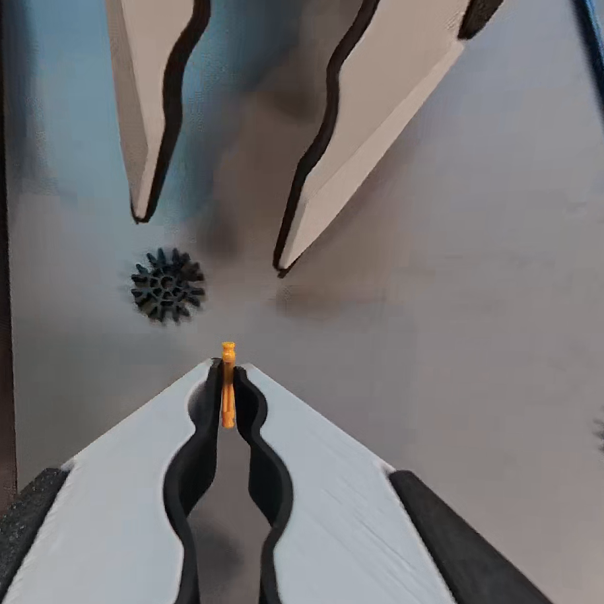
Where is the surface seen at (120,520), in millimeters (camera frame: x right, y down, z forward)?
(-29, 35, 76)

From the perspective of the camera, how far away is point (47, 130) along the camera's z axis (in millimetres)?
185

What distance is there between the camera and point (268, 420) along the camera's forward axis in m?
0.107

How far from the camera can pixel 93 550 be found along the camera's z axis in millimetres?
70

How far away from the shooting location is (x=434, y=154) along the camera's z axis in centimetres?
19.3

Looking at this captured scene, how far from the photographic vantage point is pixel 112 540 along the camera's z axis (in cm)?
7.3

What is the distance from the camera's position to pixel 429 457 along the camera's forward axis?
161mm

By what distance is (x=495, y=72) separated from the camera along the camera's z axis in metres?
0.204

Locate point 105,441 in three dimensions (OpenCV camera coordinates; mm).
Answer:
(-38, 27, 96)

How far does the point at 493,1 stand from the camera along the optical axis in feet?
0.427

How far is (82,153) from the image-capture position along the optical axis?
183 mm
